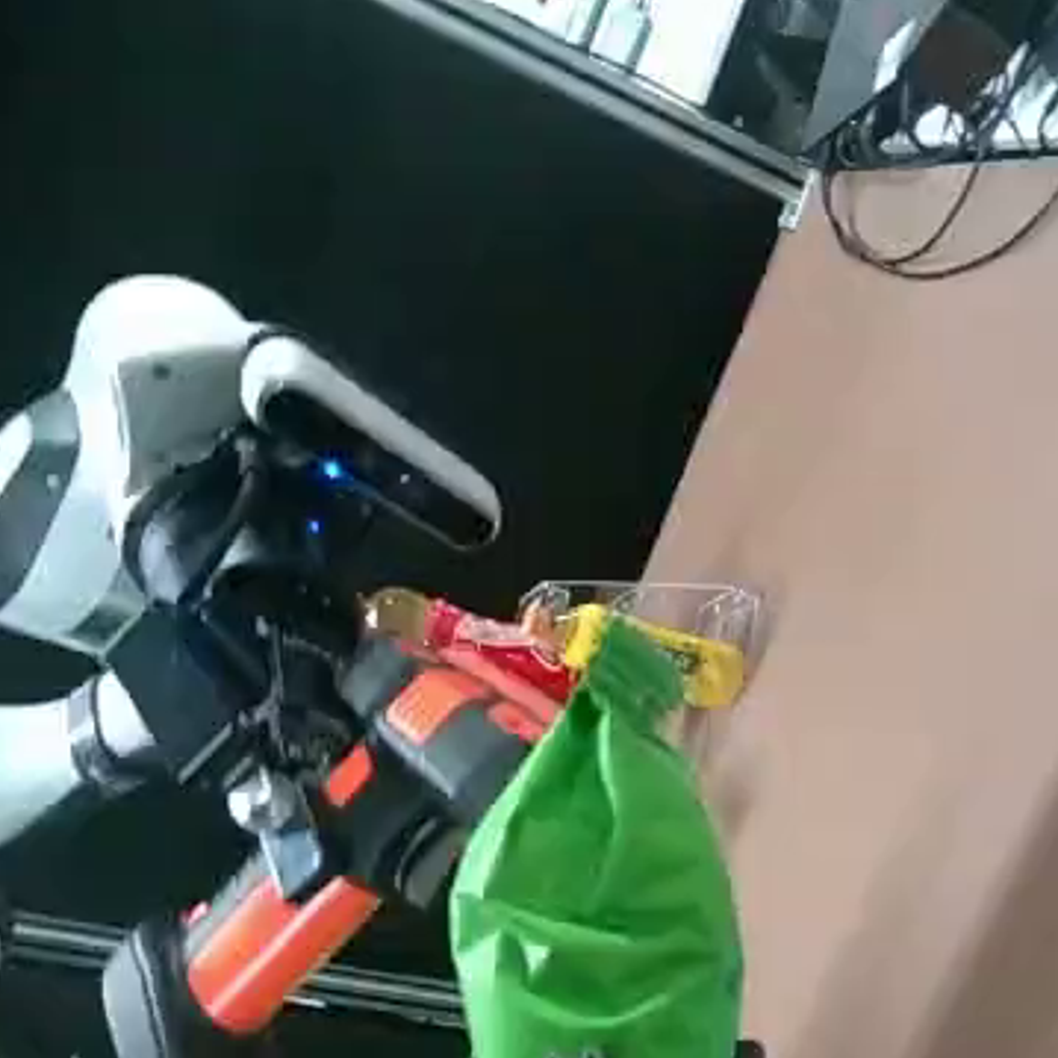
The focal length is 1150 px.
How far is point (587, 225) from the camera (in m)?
1.272
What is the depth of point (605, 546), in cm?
140.6
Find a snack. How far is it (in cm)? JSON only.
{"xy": [590, 953], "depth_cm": 11.9}
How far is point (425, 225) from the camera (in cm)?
122.8
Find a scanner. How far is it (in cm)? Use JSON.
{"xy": [346, 835], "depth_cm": 37.5}
